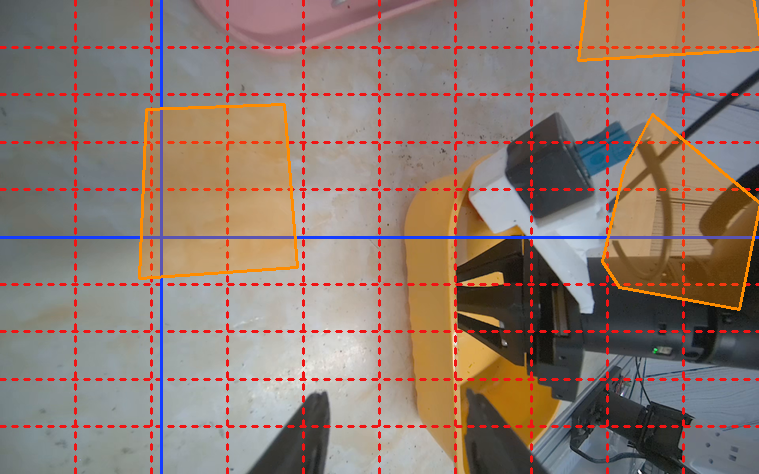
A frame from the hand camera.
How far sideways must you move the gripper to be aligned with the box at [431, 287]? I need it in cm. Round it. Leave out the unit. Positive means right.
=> 3
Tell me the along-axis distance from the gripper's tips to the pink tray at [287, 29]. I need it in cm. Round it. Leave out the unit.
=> 12
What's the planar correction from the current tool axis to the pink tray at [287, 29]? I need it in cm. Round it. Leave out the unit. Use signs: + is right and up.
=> [-5, 12]
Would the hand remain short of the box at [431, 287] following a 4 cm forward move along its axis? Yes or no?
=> yes
